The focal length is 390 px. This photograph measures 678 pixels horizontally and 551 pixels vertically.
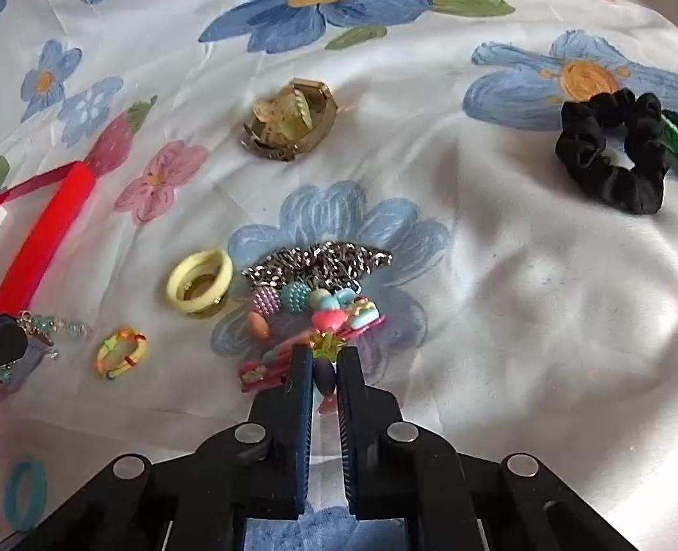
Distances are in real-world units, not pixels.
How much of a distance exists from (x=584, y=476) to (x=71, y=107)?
1.846 ft

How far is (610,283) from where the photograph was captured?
12.2cm

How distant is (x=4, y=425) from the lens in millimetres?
156

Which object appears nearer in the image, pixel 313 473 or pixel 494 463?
pixel 494 463

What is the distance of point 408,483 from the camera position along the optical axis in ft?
0.231

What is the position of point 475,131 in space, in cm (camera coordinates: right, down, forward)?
(7.0, -7.2, 18.1)

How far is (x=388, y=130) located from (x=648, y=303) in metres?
0.153

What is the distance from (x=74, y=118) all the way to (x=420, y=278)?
45.9 centimetres

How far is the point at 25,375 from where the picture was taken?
0.176m

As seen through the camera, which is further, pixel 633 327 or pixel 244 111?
pixel 244 111

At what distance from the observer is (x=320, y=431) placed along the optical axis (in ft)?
0.406

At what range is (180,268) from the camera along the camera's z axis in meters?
0.186

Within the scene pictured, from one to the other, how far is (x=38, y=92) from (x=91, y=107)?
16.7cm

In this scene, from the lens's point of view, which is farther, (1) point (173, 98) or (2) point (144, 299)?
(1) point (173, 98)

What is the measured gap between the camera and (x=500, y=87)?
199mm

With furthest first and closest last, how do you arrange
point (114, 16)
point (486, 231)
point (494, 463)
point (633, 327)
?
point (114, 16) > point (486, 231) > point (633, 327) > point (494, 463)

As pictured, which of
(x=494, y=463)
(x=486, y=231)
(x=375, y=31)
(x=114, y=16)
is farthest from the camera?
(x=114, y=16)

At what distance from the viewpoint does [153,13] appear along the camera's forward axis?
38.0 centimetres

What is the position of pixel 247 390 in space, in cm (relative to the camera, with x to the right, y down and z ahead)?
(-3.4, 4.4, 14.1)

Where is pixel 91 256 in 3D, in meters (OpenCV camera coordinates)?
(-0.165, -0.011, 0.225)

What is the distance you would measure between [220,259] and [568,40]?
0.290 meters

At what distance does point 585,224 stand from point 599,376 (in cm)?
6.3

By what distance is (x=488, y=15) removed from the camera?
261 mm
